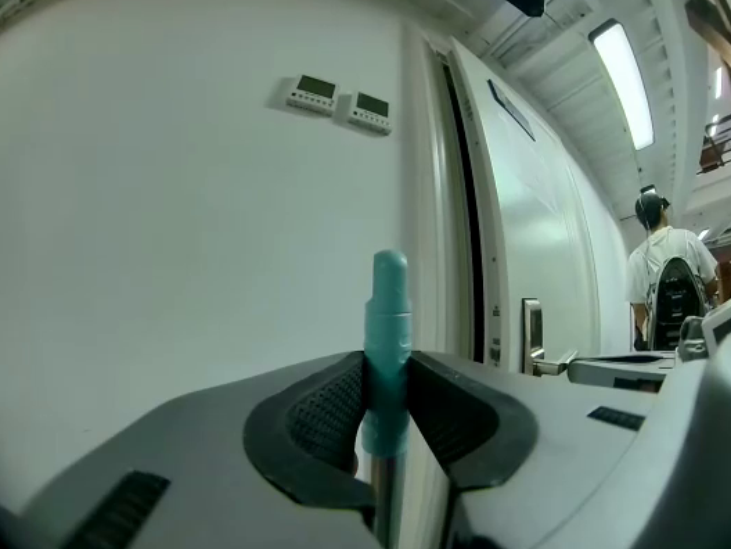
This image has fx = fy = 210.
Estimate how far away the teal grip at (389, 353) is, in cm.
10.3
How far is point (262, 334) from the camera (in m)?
0.227
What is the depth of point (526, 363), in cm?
31.4
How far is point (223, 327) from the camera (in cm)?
20.8
